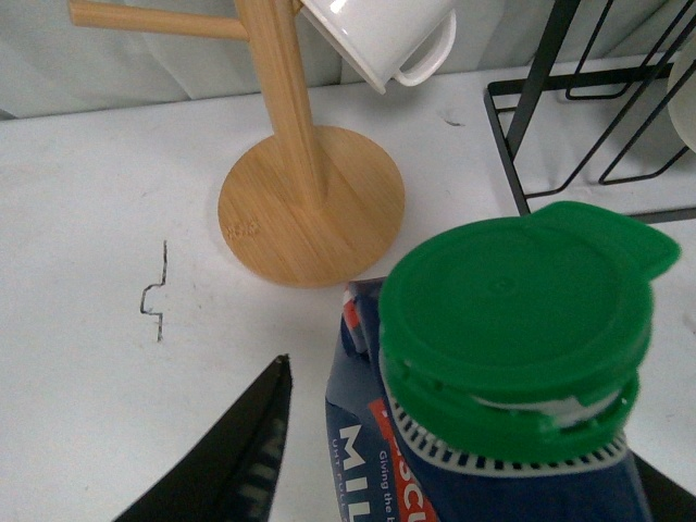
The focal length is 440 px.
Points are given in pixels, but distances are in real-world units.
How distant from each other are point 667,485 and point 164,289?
0.915 ft

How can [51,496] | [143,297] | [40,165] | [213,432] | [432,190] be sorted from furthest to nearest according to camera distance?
[40,165], [432,190], [143,297], [51,496], [213,432]

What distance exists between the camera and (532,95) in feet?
0.837

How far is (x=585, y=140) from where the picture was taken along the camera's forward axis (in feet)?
1.028

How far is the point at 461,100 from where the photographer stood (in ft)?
1.113

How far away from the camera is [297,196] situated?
277mm

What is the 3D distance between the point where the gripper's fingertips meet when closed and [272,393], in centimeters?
3.0

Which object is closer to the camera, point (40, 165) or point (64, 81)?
point (64, 81)

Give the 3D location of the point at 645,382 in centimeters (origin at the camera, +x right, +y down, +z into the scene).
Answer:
(17.0, 6.5, 24.6)

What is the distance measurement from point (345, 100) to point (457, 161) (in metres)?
0.103

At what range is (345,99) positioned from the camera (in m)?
0.346

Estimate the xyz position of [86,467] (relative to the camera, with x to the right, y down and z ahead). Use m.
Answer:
(-0.148, 0.112, 0.242)

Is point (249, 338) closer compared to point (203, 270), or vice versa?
point (249, 338)

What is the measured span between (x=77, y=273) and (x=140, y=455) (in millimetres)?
133

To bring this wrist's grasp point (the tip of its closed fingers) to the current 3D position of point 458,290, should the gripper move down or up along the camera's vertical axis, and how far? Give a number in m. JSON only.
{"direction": "up", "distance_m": 0.018}

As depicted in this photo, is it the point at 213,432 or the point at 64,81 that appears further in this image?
the point at 64,81

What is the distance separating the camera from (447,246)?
0.201 ft

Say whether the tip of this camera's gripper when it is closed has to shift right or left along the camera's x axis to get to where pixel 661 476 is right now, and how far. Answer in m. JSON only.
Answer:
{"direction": "right", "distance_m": 0.040}

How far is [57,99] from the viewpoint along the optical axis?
12.98 inches

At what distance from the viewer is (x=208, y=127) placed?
34.2cm

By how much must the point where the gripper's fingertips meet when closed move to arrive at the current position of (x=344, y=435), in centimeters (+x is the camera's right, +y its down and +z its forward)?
(-1.0, 2.8, 2.7)

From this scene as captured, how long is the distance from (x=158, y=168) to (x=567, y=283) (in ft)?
1.099

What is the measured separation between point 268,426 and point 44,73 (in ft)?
1.106

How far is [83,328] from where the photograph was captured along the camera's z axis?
277 millimetres

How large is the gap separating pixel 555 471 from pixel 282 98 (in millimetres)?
195

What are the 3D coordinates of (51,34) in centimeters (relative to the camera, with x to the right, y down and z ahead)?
(-18.5, -14.6, 26.9)

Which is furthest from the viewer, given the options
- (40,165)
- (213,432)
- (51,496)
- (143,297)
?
(40,165)
